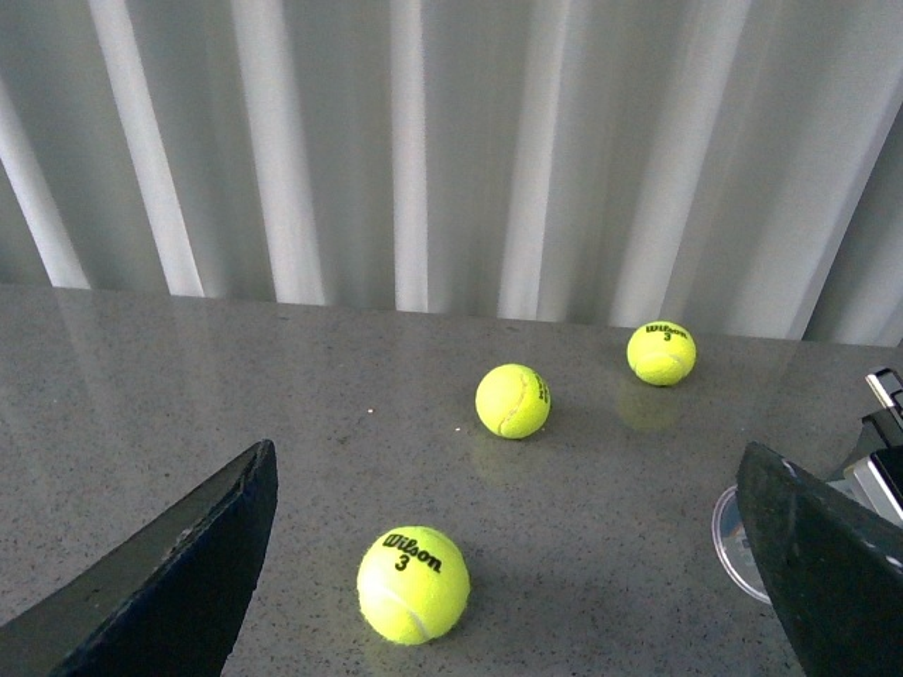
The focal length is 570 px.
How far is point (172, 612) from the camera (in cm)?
6.9
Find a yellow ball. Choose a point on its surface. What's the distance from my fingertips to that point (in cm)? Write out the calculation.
Where the fingertips would meet: at (500, 465), depth: about 10.2 cm
Yellow ball: at (412, 574), depth: about 32.1 cm
Forward = object depth - fingertip depth = 32.1 - 10.2 = 21.9 cm
Right of the fingertips: about -3.1 cm
Down from the fingertips: about 10.9 cm
Straight-line distance = sqrt(forward^2 + right^2 + down^2) = sqrt(21.9^2 + (-3.1)^2 + 10.9^2) = 24.7 cm
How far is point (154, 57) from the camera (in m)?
0.563
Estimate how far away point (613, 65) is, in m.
0.564
